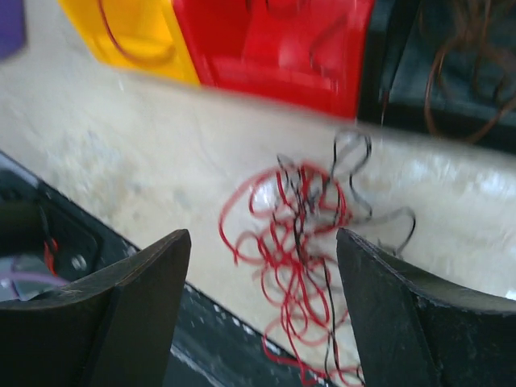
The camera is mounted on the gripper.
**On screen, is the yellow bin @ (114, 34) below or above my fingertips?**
The yellow bin @ (114, 34) appears above the fingertips in the photo.

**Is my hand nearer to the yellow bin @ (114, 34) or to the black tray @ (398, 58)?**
The black tray is the nearer one.

